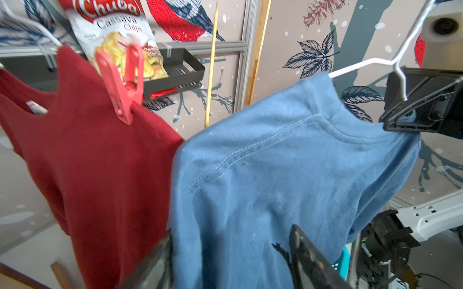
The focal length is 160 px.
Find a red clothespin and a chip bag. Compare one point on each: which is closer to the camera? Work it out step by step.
Red clothespin: pixel (126, 92), depth ≈ 11.0 cm
Chip bag: pixel (110, 24), depth ≈ 36.5 cm
Comparison: 11.0 < 36.5
Closer: red clothespin
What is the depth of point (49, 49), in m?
0.33
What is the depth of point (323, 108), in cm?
13.2
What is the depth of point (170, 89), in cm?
46.2
